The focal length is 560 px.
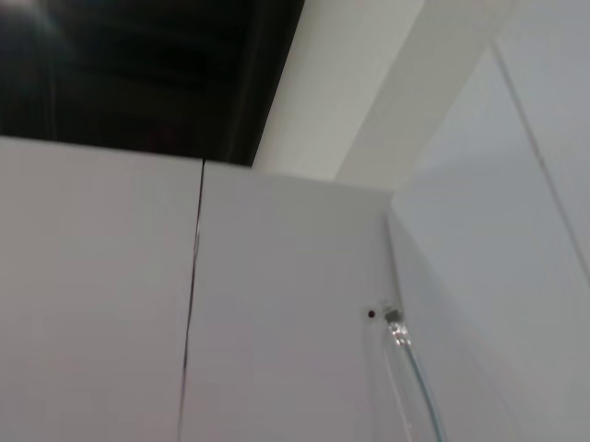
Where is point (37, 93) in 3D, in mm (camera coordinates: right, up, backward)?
(-1223, 599, -2613)

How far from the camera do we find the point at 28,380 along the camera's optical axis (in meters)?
0.70

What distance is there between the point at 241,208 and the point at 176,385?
290 mm

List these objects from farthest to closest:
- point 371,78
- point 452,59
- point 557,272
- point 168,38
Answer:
point 168,38
point 371,78
point 452,59
point 557,272

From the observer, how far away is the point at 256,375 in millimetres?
787

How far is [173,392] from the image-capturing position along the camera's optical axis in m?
0.75

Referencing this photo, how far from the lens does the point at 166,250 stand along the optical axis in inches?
32.80

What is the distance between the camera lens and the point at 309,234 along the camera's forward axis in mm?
915

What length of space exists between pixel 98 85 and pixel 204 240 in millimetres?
2054

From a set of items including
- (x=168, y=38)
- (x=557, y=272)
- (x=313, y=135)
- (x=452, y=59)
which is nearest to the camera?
(x=557, y=272)

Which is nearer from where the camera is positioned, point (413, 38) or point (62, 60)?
point (413, 38)

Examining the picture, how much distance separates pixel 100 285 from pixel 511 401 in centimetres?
54.7

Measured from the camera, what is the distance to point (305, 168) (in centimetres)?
165.2

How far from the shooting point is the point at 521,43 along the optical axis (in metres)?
0.69

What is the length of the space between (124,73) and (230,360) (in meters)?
2.14

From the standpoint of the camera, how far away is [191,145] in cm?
295.2

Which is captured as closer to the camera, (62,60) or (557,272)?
(557,272)

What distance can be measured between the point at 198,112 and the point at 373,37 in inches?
67.33

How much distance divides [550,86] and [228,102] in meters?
2.31

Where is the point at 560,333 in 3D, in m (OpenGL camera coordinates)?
(0.257, -0.111, -0.559)

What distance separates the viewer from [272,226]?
2.956 ft

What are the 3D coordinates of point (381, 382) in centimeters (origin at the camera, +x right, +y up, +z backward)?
(12.0, -24.0, -83.8)
